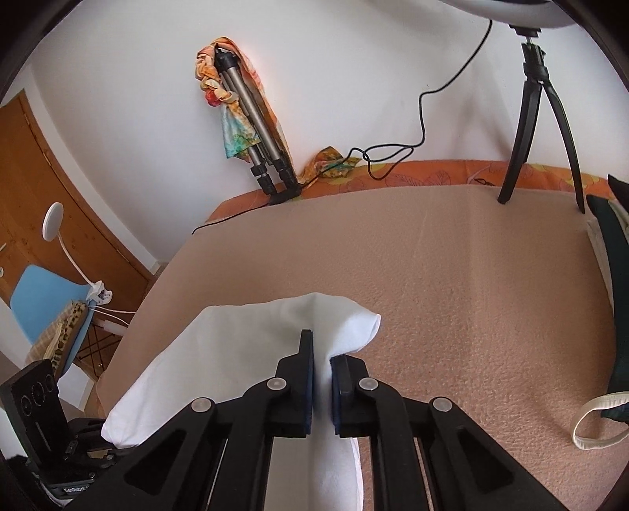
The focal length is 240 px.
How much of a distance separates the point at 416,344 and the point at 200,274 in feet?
1.082

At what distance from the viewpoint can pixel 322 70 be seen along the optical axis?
0.285m

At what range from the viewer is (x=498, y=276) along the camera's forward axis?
17.2 cm

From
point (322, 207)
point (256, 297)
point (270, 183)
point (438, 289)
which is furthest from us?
point (270, 183)

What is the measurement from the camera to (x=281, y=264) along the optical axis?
29.6 centimetres

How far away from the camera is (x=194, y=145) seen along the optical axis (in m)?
0.503

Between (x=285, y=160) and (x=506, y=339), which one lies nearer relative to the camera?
(x=506, y=339)

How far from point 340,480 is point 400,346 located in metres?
0.114

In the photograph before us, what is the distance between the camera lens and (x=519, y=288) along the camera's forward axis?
155 mm

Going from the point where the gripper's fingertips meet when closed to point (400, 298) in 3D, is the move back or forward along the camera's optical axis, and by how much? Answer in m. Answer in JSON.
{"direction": "forward", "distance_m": 0.075}

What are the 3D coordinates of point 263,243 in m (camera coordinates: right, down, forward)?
(-0.075, -0.042, 0.343)

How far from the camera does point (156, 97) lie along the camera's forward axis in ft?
1.272

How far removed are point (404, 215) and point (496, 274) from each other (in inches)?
5.18

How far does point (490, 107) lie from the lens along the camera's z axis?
23.4cm

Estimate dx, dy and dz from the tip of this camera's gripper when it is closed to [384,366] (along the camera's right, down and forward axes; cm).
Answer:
(5.1, 3.4, 4.1)

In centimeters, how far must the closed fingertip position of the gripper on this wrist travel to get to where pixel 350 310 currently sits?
2.5

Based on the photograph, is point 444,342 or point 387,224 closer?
point 444,342

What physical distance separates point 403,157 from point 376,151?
4.9 cm

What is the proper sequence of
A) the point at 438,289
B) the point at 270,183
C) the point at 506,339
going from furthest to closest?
the point at 270,183 > the point at 438,289 > the point at 506,339

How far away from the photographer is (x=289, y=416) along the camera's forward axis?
6.7 centimetres

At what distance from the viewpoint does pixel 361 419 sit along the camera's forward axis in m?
0.067

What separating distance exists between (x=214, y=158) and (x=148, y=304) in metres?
0.381

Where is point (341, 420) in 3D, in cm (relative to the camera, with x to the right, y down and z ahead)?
(0.8, 4.7, 6.7)

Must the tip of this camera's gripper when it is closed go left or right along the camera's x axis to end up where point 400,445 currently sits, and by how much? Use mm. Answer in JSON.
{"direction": "right", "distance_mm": 22}

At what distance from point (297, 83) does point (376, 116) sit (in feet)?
0.480

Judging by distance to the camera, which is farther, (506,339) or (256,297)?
(256,297)

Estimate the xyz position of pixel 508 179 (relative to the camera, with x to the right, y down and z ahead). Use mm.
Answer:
(234, -113, 207)
